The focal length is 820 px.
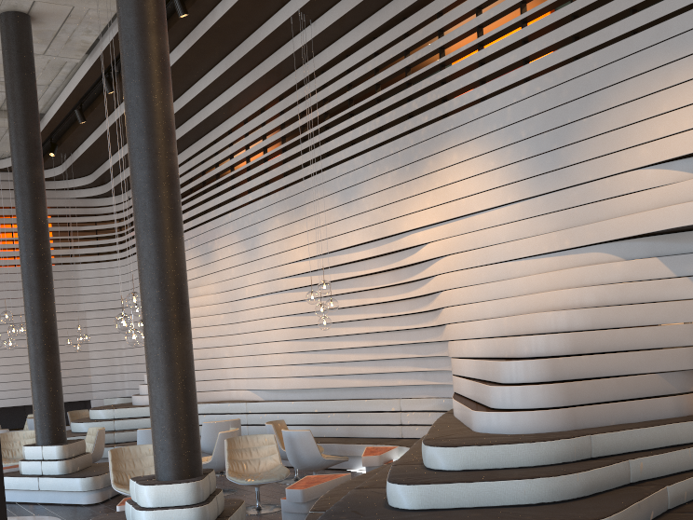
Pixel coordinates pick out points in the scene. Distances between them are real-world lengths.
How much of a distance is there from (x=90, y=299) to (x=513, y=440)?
46.8 ft

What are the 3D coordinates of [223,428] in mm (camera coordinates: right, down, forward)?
(-1686, 2284, 10983)

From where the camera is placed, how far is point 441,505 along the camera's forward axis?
507 cm

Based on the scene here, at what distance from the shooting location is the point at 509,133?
8.06 metres

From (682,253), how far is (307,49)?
5.82 meters

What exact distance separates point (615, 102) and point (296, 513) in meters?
4.50

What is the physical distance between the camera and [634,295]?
6.62 metres

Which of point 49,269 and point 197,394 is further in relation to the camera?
point 197,394

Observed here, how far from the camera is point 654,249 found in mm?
6761

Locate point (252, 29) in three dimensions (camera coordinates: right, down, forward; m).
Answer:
(-1.21, -2.91, 10.97)

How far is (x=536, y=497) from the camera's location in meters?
5.03

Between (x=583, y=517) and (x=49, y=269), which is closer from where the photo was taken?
(x=583, y=517)

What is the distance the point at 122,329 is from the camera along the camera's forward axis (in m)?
7.55

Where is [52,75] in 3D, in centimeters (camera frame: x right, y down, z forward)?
(-452, -282, 1297)

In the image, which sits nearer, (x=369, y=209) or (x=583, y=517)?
(x=583, y=517)

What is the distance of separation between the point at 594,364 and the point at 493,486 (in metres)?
1.61

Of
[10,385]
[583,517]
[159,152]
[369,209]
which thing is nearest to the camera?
[583,517]

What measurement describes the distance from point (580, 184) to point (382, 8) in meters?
3.58

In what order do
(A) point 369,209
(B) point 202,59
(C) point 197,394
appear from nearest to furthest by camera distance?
(A) point 369,209
(B) point 202,59
(C) point 197,394

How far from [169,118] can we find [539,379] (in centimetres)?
345

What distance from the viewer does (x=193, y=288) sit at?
1442 cm

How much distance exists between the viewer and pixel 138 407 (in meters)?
13.3

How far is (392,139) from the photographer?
31.9ft
